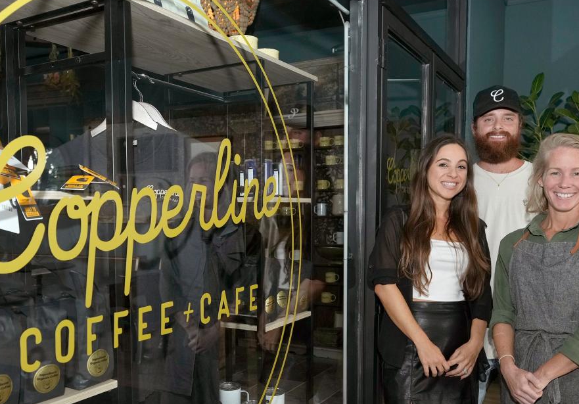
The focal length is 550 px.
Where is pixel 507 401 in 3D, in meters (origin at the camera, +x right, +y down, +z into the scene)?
(0.74, 0.67, 1.85)

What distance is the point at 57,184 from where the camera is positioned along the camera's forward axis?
1.02 meters

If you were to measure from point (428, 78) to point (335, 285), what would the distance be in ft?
4.68

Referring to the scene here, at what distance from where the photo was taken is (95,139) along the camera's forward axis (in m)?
1.11

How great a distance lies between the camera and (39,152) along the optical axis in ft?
3.25

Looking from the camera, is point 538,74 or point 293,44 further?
point 538,74

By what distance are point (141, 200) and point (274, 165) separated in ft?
2.06

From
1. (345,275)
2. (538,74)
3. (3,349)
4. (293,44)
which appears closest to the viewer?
(3,349)

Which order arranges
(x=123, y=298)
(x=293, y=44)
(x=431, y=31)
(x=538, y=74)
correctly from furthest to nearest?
(x=538, y=74) → (x=431, y=31) → (x=293, y=44) → (x=123, y=298)

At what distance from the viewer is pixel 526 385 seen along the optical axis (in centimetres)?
174

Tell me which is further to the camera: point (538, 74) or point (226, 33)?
point (538, 74)

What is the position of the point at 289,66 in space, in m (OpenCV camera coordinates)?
(0.00, -0.45, 1.85)

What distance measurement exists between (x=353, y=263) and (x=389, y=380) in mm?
481

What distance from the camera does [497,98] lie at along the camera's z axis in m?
2.57

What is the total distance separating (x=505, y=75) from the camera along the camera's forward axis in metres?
5.29

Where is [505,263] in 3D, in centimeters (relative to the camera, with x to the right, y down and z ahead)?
(76, 22, 194)

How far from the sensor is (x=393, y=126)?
8.31 feet

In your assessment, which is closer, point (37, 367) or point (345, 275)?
point (37, 367)

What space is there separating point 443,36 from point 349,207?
1824 millimetres

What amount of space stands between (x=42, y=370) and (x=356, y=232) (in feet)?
4.67

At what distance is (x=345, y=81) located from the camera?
2208 mm

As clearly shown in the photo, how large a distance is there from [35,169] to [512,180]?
6.99ft

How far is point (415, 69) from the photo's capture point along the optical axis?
2.89 metres
